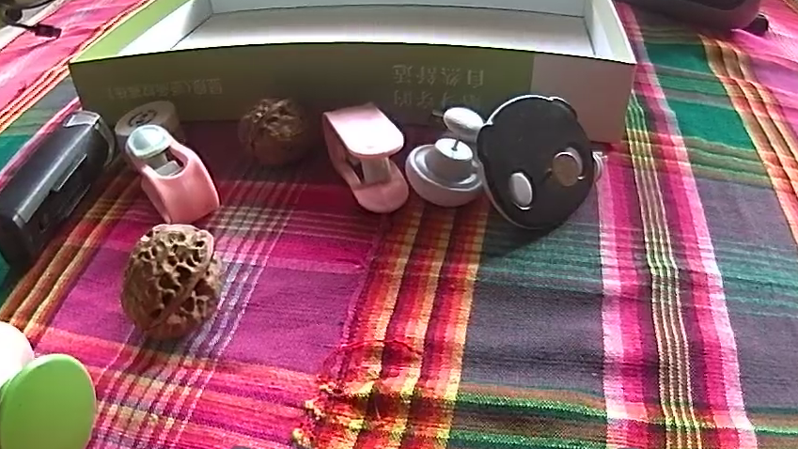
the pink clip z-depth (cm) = 17.0
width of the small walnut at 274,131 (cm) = 2.6
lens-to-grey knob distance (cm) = 17.5
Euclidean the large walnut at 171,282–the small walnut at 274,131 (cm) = 7.5
